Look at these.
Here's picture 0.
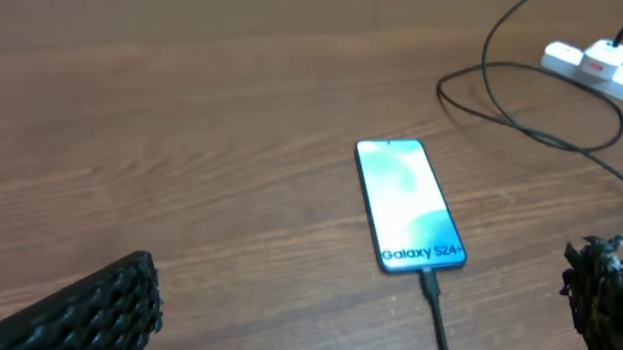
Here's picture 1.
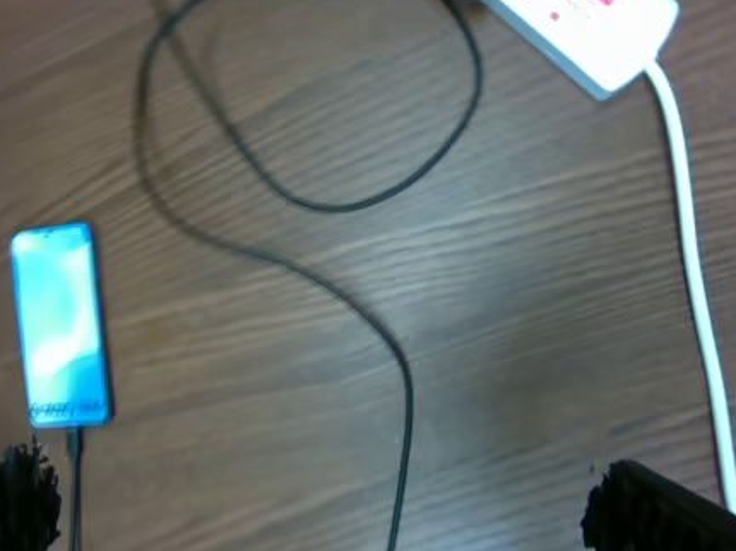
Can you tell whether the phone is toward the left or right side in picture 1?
left

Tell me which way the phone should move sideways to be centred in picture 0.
left

